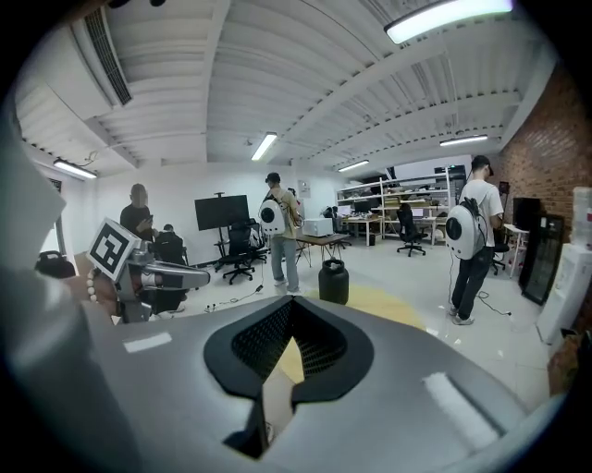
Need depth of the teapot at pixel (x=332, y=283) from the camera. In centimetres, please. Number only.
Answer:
53.1
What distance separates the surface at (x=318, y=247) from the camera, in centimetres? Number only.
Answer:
408.7
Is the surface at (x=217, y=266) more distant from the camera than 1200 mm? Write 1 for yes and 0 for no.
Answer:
1
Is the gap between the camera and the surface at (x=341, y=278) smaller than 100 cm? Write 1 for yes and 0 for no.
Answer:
1
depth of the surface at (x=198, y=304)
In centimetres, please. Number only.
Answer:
170.0
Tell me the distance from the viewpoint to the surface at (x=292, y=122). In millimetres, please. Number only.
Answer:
2338
